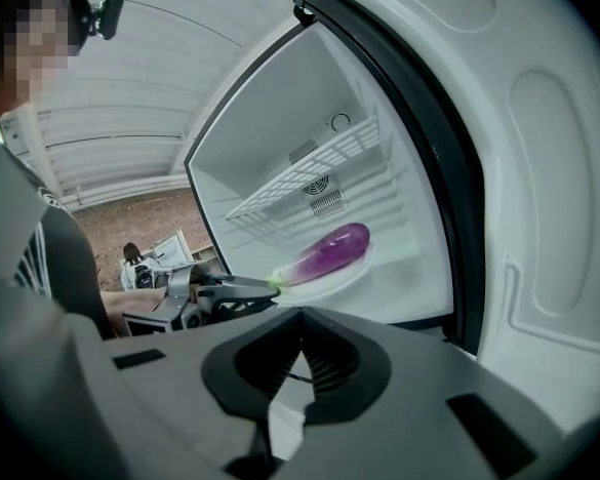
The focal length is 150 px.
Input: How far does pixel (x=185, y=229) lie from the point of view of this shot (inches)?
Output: 96.5 inches
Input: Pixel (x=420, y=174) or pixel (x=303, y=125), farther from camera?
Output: pixel (x=303, y=125)
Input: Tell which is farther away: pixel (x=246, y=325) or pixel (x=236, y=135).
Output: pixel (x=236, y=135)
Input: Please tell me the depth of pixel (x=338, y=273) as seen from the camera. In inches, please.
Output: 8.0 inches
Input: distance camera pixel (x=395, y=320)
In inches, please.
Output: 7.1 inches
